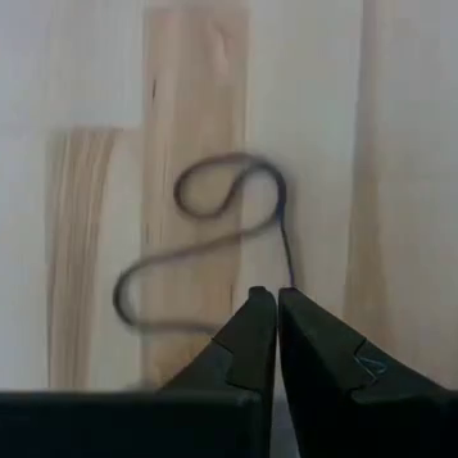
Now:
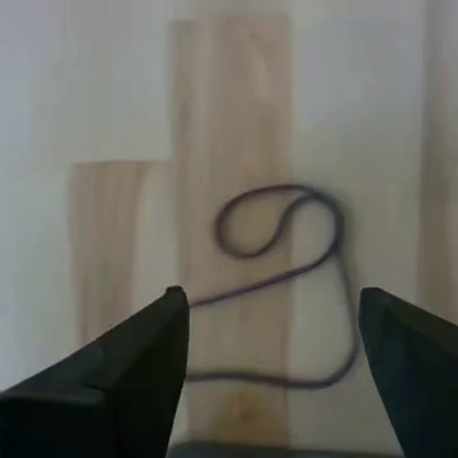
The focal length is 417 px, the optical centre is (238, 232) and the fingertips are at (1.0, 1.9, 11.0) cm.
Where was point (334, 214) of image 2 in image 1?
[278, 182]
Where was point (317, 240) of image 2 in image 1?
[263, 205]
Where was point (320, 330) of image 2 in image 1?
[262, 285]
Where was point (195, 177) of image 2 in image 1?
[160, 145]
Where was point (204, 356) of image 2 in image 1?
[159, 308]
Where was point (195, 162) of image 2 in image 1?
[161, 131]
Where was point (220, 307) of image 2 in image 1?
[175, 263]
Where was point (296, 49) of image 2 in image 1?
[253, 41]
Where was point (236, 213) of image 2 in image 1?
[194, 179]
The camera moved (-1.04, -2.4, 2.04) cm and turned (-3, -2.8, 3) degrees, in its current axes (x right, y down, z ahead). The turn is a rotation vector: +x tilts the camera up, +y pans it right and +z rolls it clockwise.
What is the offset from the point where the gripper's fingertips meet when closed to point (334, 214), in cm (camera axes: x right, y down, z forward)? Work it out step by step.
Same point in image 1: (278, 182)
Lens distortion: small
With the camera's turn undone = (278, 182) rotated by (3, 2.8, -3) degrees = (296, 157)
Disparity in y = 157 − 214 = -57 px
Pixels from centre = 157 − 232 = -75 px
Depth = (focal length × move down − pixels from centre × move ahead) / disparity = (417 × (-2.4) − (-75) × 2.04) / (-57) = (-1000.8 − (-153)) / (-57) = -847.8 / (-57) = 14.9 cm
Right of the camera = (x − centre x) × depth / focal length = (334 − 238) × 14.9 / 417 = 3.4 cm
Down from the camera = (y − centre y) × depth / focal length = (214 − 232) × 14.9 / 417 = -0.6 cm
From the fingertips = (right, down, depth) − fingertips = (3.4, -0.6, 14.9) − (1.0, 1.9, 11.0) = (2.4, -2.5, 3.9) cm
Would closing now pinch that exact spot? no
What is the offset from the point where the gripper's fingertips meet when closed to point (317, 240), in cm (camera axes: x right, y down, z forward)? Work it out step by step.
Same point in image 1: (263, 205)
Lens distortion: small
With the camera's turn undone = (263, 205) rotated by (3, 2.8, -3) degrees = (282, 181)
Disparity in y = 181 − 240 = -59 px
Pixels from centre = 181 − 232 = -51 px
Depth = (focal length × move down − pixels from centre × move ahead) / disparity = (417 × (-2.4) − (-51) × 2.04) / (-59) = (-1000.8 − (-104.04)) / (-59) = -896.76 / (-59) = 15.2 cm
Right of the camera = (x − centre x) × depth / focal length = (317 − 238) × 15.2 / 417 = 2.9 cm
Down from the camera = (y − centre y) × depth / focal length = (240 − 232) × 15.2 / 417 = 0.3 cm
From the fingertips = (right, down, depth) − fingertips = (2.9, 0.3, 15.2) − (1.0, 1.9, 11.0) = (1.9, -1.6, 4.2) cm
Would closing now pinch that exact spot? no
